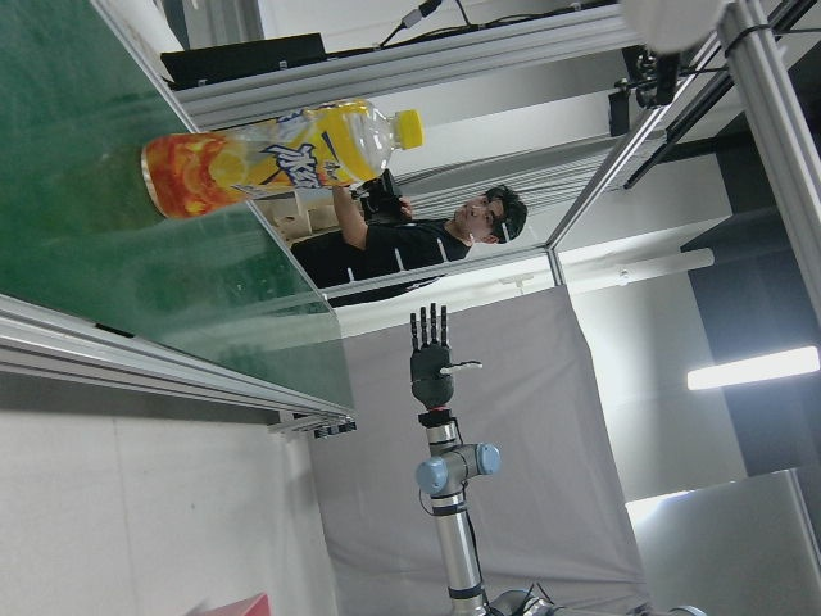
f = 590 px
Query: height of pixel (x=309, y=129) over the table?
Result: 0.137 meters.
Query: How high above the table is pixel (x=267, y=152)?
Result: 0.101 meters.
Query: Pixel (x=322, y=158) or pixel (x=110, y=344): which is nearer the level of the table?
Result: Pixel (x=110, y=344).
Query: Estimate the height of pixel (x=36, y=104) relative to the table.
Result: 0.000 meters.
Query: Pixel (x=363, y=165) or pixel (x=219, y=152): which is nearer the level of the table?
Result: Pixel (x=219, y=152).
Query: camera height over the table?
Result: 0.178 meters.
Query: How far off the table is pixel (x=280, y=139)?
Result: 0.113 meters.
